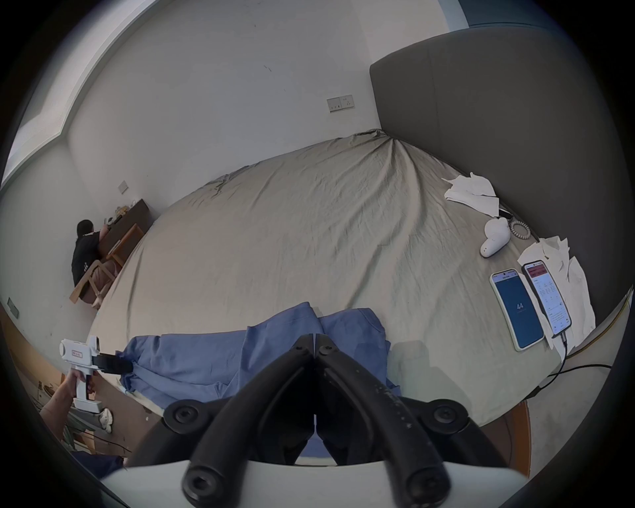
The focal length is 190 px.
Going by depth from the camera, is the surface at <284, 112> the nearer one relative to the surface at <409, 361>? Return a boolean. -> false
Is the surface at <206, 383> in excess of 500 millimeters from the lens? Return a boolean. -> false
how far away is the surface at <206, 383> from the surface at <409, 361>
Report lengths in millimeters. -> 336 millimeters
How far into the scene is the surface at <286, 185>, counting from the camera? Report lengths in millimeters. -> 741 millimeters
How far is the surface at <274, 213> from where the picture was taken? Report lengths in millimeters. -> 597 millimeters
